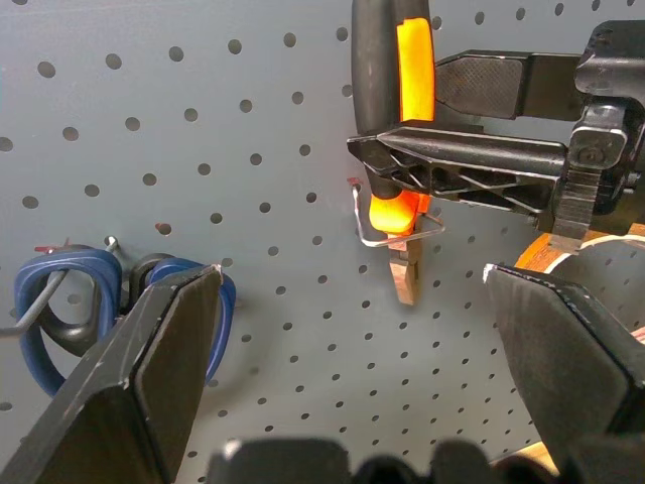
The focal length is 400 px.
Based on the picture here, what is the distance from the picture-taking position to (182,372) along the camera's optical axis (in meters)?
0.077

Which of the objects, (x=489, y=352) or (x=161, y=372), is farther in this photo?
(x=489, y=352)

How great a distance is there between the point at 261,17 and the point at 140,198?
0.094 m

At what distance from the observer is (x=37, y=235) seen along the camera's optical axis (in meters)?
0.171

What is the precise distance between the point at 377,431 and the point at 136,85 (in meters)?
0.266

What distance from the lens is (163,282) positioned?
0.279ft

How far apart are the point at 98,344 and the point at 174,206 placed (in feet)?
0.406

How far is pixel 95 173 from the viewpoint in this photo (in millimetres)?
169

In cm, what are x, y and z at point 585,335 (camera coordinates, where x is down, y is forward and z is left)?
(1.6, 7.0, -4.7)

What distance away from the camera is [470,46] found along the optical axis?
0.666 ft

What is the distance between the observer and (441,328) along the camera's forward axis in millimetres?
271

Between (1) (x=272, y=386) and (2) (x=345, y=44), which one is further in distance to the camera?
(1) (x=272, y=386)

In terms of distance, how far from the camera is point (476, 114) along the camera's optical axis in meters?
0.184

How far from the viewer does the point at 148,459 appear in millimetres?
67

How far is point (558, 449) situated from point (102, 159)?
0.183 m

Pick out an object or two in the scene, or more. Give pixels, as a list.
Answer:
- wire hook (383, 243)

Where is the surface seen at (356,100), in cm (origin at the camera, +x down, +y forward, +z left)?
(-5.7, 15.8, -1.3)

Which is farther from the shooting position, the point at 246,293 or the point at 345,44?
the point at 246,293
